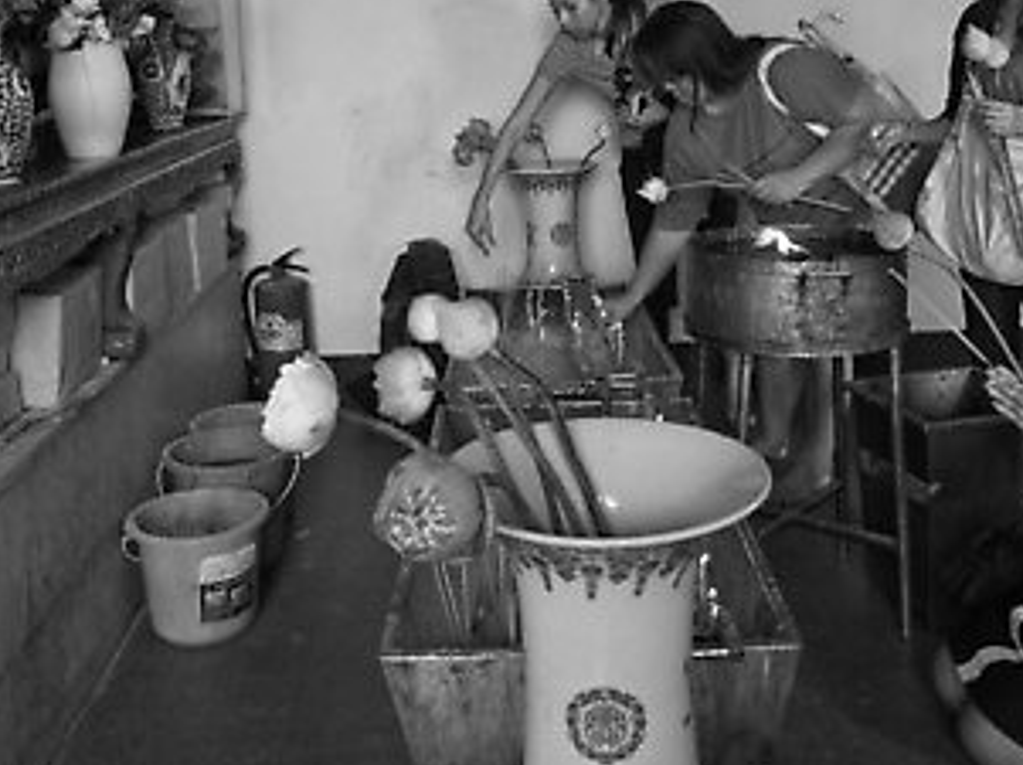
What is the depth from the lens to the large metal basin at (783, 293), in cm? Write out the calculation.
Edge pixels: (682, 296), (907, 296)
True span parallel to the image plane: about 39.4 cm
Apparent span = 907 - 682 = 225 px
Focal length: about 1320 px
Distance from the camera = focal length * true span / apparent span = 1320 * 39.4 / 225 = 231.1 cm
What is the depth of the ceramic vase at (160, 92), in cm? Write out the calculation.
Edge pixels: (162, 42), (162, 132)
True span parallel to the image plane: about 22.4 cm
Apparent span = 132 - 42 = 90 px
Distance from the camera = focal length * true span / apparent span = 1320 * 22.4 / 90 = 328.5 cm
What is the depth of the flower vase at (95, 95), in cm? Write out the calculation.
Edge pixels: (90, 40), (90, 164)
True span parallel to the image plane: about 24.7 cm
Apparent span = 164 - 40 = 124 px
Distance from the camera = focal length * true span / apparent span = 1320 * 24.7 / 124 = 262.9 cm
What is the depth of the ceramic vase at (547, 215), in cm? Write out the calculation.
Edge pixels: (547, 160), (547, 286)
True span parallel to the image plane: about 31.7 cm
Apparent span = 286 - 160 = 126 px
Distance from the camera = focal length * true span / apparent span = 1320 * 31.7 / 126 = 332.1 cm
